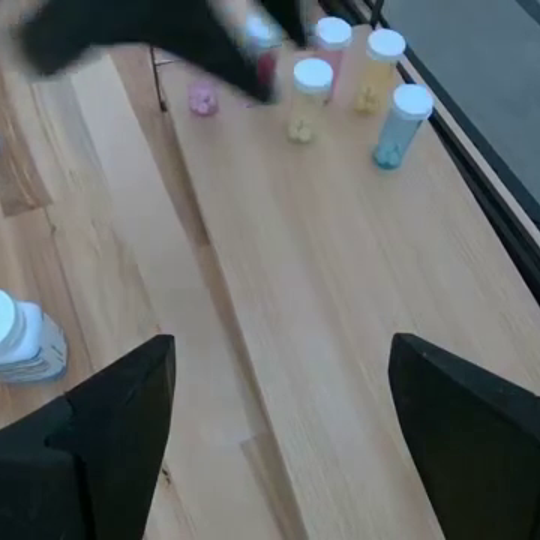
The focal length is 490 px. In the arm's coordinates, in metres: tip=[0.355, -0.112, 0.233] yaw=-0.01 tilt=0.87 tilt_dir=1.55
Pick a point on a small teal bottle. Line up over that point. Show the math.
Small teal bottle: at (411, 99)
Going straight down, the gripper lands at: (255, 481)
Offset right in the image: about 0.101 m
Offset up in the image: about 0.217 m
Image right, in the arm's axes = (cos(yaw), sin(yaw)) = (cos(-0.01), sin(-0.01)) = (1.000, -0.010)
Image up, in the arm's axes = (-sin(yaw), cos(yaw)) = (0.010, 1.000)
Move = offset right * image right + offset up * image up = 0.101 * (1.000, -0.010) + 0.217 * (0.010, 1.000) = (0.103, 0.216) m
New position = tip + move = (0.355, -0.112) + (0.103, 0.216) = (0.458, 0.104) m
Distance to move = sqrt(0.103^2 + 0.216^2) = 0.239 m
Lined up before the move (within 0.02 m)? 0.239 >= 0.02, so no
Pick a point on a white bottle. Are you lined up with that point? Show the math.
White bottle: at (5, 338)
Going straight down, the gripper lands at: (255, 481)
Offset right in the image: about -0.141 m
Offset up in the image: about 0.064 m
Image right, in the arm's axes = (cos(yaw), sin(yaw)) = (cos(-0.01), sin(-0.01)) = (1.000, -0.010)
Image up, in the arm's axes = (-sin(yaw), cos(yaw)) = (0.010, 1.000)
Move = offset right * image right + offset up * image up = -0.141 * (1.000, -0.010) + 0.064 * (0.010, 1.000) = (-0.140, 0.065) m
New position = tip + move = (0.355, -0.112) + (-0.140, 0.065) = (0.215, -0.047) m
Distance to move = sqrt((-0.140)^2 + 0.065^2) = 0.154 m
Lined up (within 0.02 m)? 0.154 >= 0.02, so no
